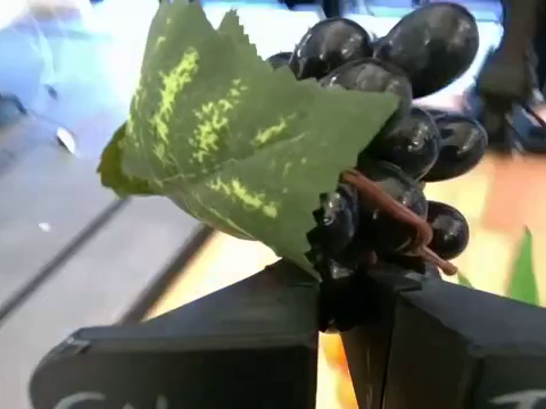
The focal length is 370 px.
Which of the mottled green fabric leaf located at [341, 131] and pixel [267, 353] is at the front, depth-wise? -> I'd say pixel [267, 353].
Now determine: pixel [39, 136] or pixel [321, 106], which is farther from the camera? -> Pixel [39, 136].
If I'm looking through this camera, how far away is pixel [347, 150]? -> Somewhere near 3.1 inches.
